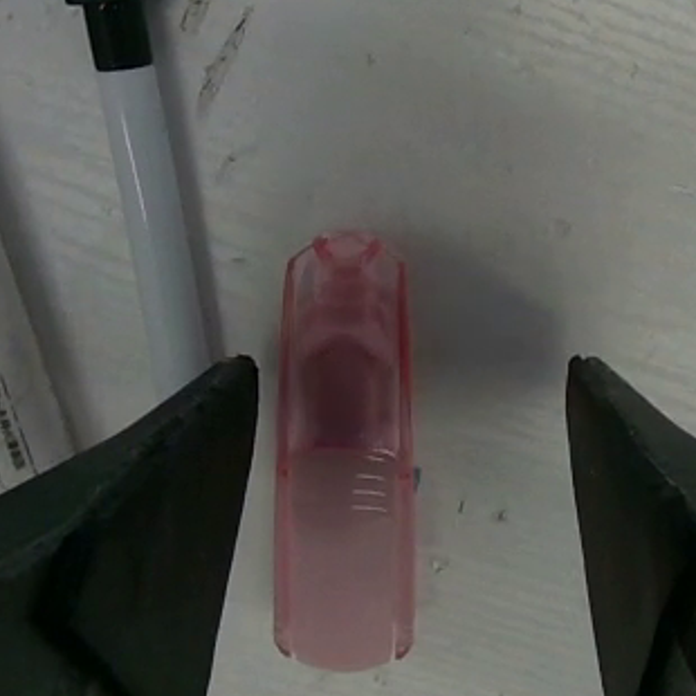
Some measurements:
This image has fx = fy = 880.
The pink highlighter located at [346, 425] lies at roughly 15.1 cm from the camera.
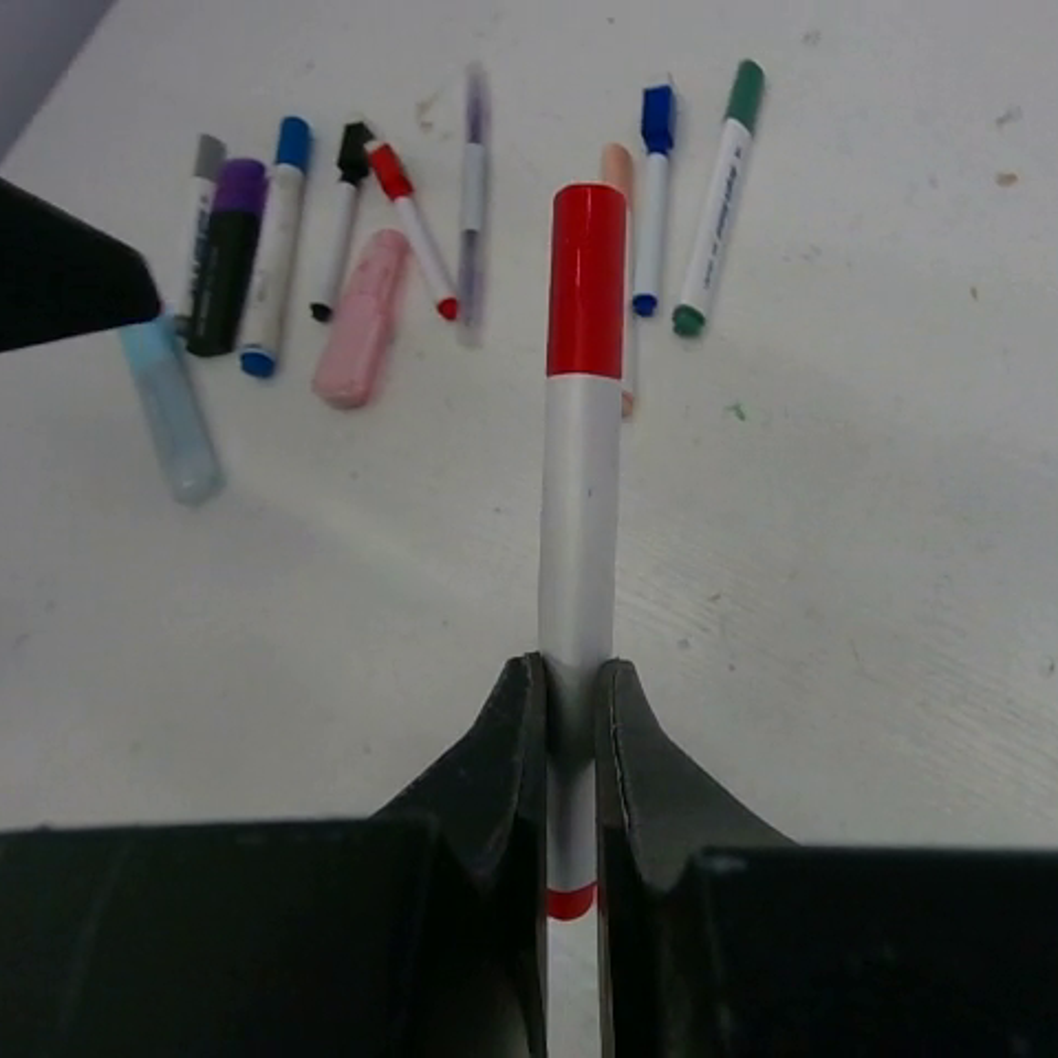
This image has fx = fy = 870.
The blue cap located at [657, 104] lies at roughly 35.5 cm from the camera.
